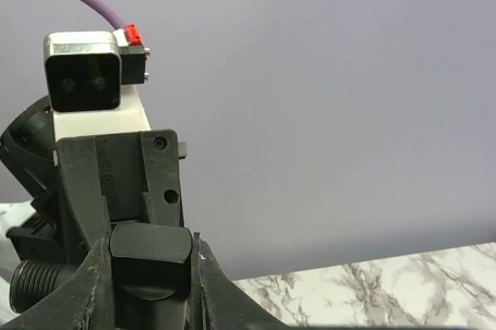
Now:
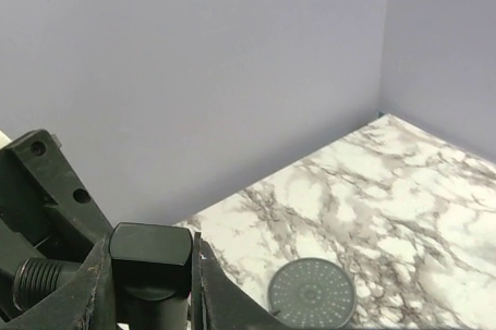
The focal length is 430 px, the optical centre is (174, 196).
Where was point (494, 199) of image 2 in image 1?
out of view
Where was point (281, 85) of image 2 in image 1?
[419, 172]
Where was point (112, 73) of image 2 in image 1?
[254, 117]
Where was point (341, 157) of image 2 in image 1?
[468, 264]
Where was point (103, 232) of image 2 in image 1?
moved
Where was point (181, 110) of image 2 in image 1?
[308, 168]
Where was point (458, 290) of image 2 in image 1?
out of view
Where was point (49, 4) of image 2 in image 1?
[218, 44]
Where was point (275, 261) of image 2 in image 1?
out of view
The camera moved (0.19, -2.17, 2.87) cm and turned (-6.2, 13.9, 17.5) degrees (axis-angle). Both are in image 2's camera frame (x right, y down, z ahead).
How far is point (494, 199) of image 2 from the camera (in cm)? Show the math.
Match in image 1: out of view, so can't triangulate
Depth by eye ≈ 66.8 cm
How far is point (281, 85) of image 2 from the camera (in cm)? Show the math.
Match in image 1: (419, 172)
Lens distortion: small
With the camera's turn undone = (419, 172) rotated by (6.2, -13.9, -17.5) degrees = (277, 77)
Shift in y = 77 - 85 = -8 px, too small to triangulate
Depth by eye ≈ 76.8 cm
